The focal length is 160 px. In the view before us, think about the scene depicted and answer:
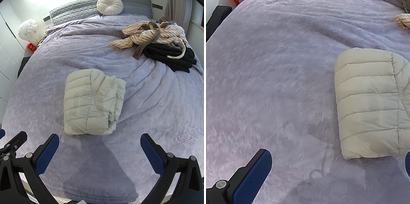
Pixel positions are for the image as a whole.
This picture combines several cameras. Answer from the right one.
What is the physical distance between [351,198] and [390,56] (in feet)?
1.164

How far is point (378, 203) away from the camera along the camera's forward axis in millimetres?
277

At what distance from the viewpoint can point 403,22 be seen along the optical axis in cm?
54.2

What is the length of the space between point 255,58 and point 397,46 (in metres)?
0.548

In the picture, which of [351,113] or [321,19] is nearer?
[351,113]

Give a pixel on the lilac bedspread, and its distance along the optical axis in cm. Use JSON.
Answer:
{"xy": [274, 72], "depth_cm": 53.0}

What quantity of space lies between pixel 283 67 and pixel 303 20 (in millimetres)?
277

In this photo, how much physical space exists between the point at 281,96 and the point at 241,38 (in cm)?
41.7

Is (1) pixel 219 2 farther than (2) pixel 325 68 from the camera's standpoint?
Yes

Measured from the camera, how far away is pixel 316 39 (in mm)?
589

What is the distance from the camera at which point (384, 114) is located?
29.4 cm

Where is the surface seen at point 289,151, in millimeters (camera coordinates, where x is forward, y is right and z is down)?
(390, -49, 123)

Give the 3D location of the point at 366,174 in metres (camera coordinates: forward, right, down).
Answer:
(0.320, 0.128, 0.165)

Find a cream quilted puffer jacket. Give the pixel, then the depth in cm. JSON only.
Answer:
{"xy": [381, 102], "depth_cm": 30.9}

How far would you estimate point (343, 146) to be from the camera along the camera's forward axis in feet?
1.046

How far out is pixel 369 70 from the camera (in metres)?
0.353

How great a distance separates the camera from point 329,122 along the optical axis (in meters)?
0.411

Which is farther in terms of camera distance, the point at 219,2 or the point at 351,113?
the point at 219,2

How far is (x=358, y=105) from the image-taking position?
0.325m
